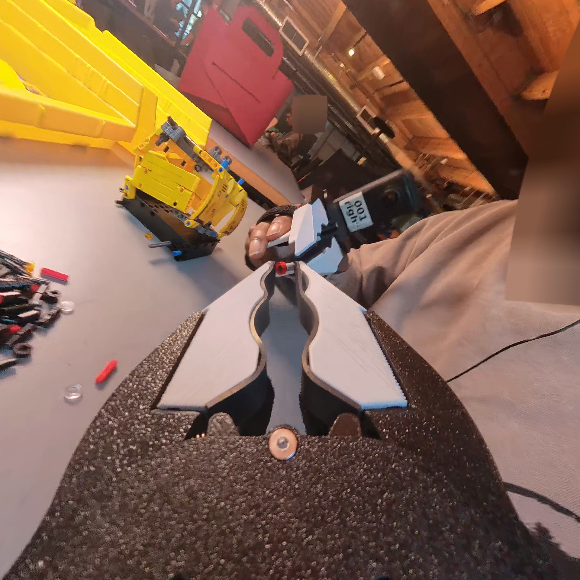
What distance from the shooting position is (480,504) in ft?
0.153

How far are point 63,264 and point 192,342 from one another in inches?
7.26

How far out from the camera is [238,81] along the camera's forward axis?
0.832 meters

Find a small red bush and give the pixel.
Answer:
(280, 267)

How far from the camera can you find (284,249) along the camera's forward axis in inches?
10.18

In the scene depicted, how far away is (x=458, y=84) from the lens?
3182mm

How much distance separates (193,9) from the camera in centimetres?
213.8

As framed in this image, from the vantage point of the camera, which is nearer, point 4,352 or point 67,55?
point 4,352

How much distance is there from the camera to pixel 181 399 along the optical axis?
6.4cm

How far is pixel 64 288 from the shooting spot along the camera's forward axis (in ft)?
0.583

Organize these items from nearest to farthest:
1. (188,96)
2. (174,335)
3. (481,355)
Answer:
(174,335) → (481,355) → (188,96)

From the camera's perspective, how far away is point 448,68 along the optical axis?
3101mm

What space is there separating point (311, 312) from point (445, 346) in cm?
20.0

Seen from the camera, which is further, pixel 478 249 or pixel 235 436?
pixel 478 249

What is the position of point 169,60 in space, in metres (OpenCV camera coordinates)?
(-0.802, -1.524, 1.616)

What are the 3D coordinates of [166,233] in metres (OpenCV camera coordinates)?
(-0.143, -0.065, 0.282)

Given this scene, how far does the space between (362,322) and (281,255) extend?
0.597 ft

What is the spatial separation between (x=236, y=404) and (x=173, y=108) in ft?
2.212
